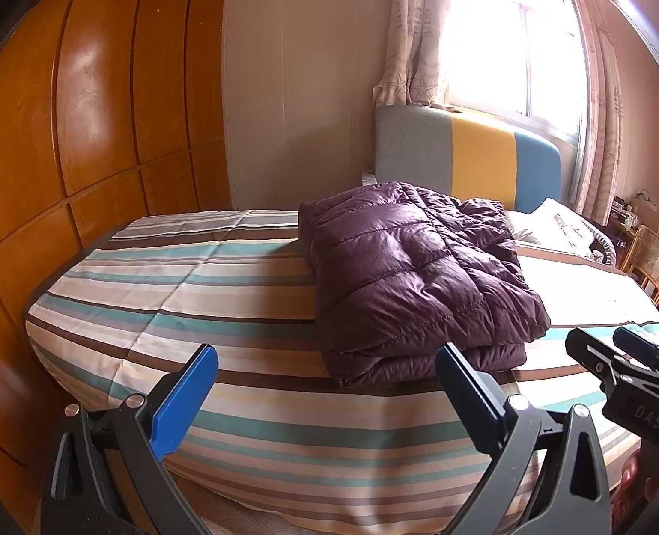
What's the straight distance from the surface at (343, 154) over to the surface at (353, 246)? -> roughly 49.1in
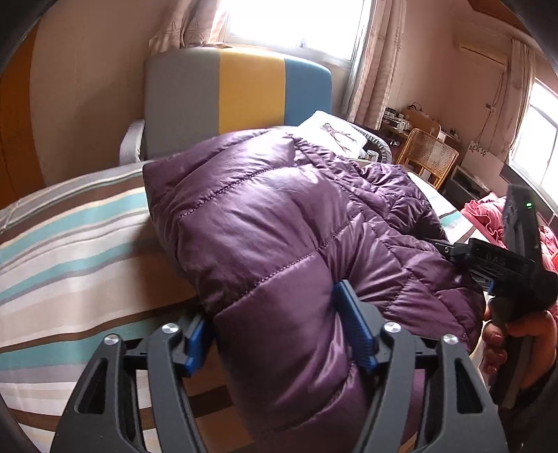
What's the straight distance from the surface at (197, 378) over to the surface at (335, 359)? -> roughly 3.8in
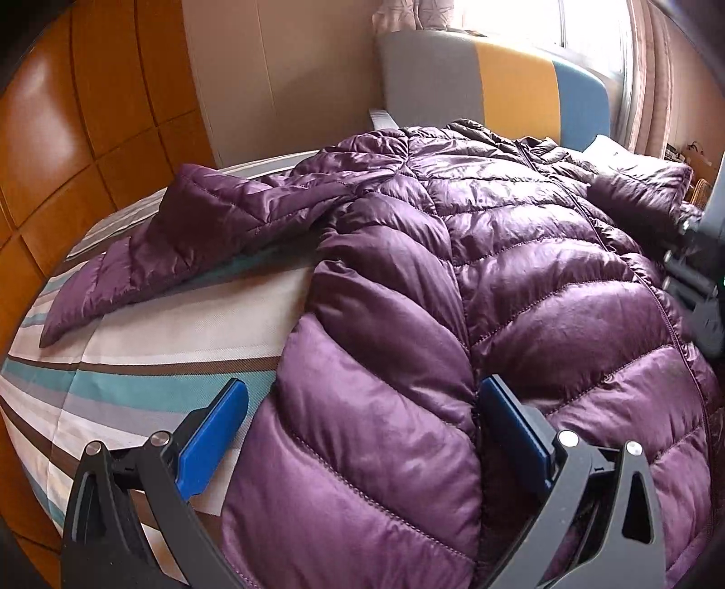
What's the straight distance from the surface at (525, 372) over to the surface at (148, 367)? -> roughly 8.6in
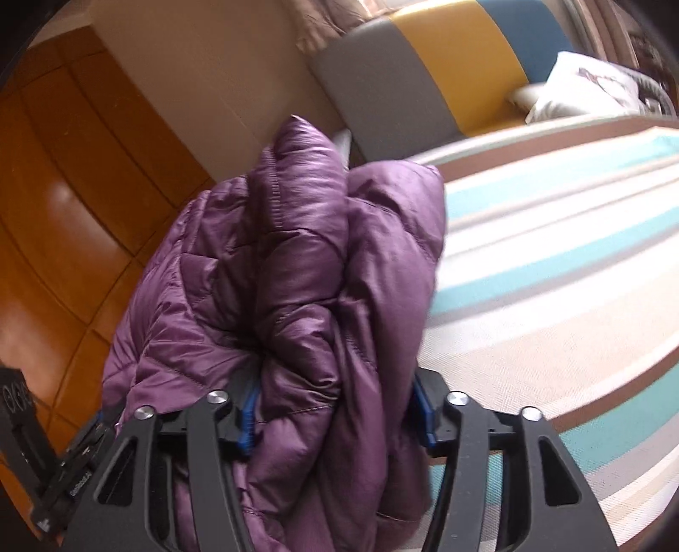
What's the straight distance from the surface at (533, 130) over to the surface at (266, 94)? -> roughly 48.1in
